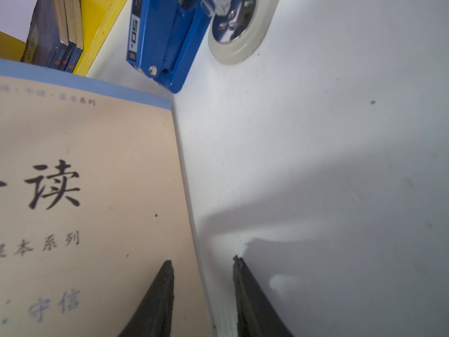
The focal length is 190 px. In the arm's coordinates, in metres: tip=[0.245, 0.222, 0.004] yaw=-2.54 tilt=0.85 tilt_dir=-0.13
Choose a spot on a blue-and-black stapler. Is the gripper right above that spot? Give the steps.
Blue-and-black stapler: at (165, 40)
Where the gripper would land: (216, 264)
Gap right in the image ≈ -0.036 m
Gap up in the image ≈ 0.128 m
Image right, in the arm's axes = (cos(yaw), sin(yaw)) = (cos(-2.54), sin(-2.54)) = (-0.824, -0.566)
Image up, in the arm's axes = (-sin(yaw), cos(yaw)) = (0.566, -0.824)
Move = gap right × image right + gap up × image up = -0.036 × (-0.824, -0.566) + 0.128 × (0.566, -0.824) = (0.102, -0.085) m
Goal = tip + move = (0.245, 0.222) + (0.102, -0.085) = (0.347, 0.137) m
Length of the move = √(0.102² + (-0.085)²) = 0.133 m
Lined up (within 0.02 m)? 0.133 ≥ 0.02, so no
